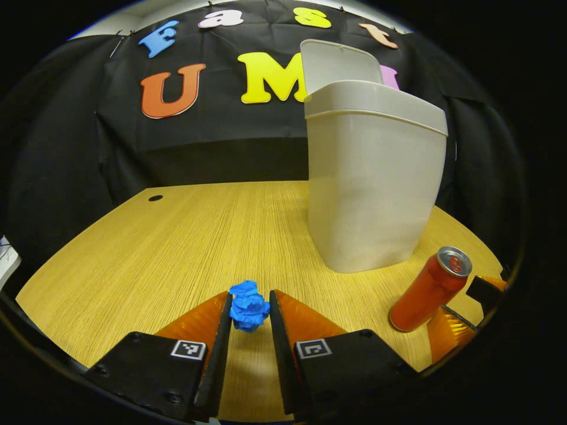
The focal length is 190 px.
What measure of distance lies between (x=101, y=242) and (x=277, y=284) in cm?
39.8

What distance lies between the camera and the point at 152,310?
0.16 metres

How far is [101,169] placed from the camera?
0.53 m

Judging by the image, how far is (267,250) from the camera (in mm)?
299

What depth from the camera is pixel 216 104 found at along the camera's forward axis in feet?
1.83

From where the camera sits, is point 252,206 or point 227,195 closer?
point 252,206

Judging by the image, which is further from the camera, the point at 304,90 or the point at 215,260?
the point at 304,90

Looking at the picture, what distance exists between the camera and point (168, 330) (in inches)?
2.76

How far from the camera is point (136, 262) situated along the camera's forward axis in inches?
9.31

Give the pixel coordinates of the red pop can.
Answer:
(429, 289)

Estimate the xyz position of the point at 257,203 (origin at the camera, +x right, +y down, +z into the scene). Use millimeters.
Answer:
(-67, -27, 483)

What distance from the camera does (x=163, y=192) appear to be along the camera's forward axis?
22.62 inches

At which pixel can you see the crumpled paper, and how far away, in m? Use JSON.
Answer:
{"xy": [248, 305], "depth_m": 0.113}

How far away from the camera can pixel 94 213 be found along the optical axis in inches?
20.35

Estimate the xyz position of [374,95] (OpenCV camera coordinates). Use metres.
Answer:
(0.098, -0.131, 0.139)

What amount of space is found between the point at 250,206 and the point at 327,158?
286 mm

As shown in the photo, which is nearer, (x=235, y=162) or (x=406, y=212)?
(x=406, y=212)

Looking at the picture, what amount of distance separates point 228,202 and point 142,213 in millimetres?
253

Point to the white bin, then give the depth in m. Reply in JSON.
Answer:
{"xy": [372, 177], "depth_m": 0.183}

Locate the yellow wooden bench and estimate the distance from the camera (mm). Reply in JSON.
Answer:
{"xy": [184, 248], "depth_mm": 290}

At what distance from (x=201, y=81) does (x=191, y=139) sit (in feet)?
0.93
